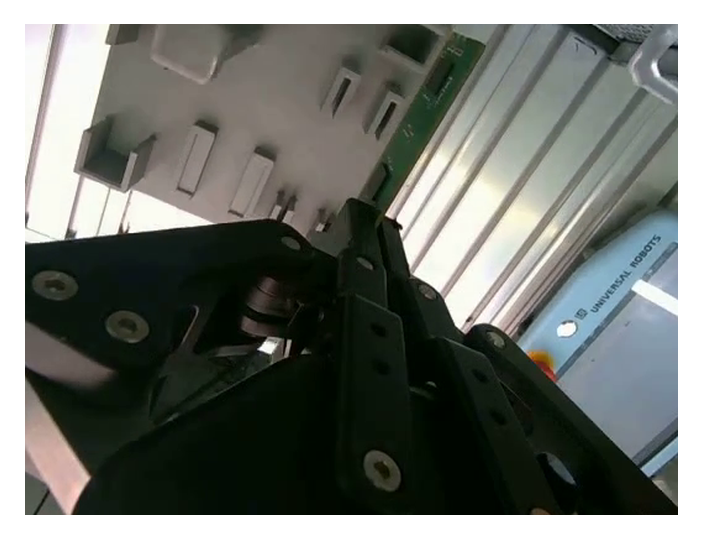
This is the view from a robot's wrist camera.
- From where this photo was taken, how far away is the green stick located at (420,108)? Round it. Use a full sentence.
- The photo places the green stick located at (420,108) at a depth of 0.17 meters.
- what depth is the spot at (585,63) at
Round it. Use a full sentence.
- In this image, the depth of the spot at (585,63) is roughly 0.35 meters.
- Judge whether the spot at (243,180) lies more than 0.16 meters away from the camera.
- yes
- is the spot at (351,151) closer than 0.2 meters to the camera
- no
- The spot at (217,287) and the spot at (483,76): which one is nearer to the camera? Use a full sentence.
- Between the spot at (217,287) and the spot at (483,76), the lens is nearest to the spot at (217,287).
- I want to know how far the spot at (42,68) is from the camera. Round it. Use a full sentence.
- The z-distance from the camera to the spot at (42,68) is 0.34 meters.
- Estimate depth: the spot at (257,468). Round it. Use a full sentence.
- Looking through the camera, the spot at (257,468) is about 0.07 meters away.
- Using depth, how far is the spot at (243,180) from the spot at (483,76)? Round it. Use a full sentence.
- The spot at (483,76) lies at a distance from the spot at (243,180) of about 0.19 meters.
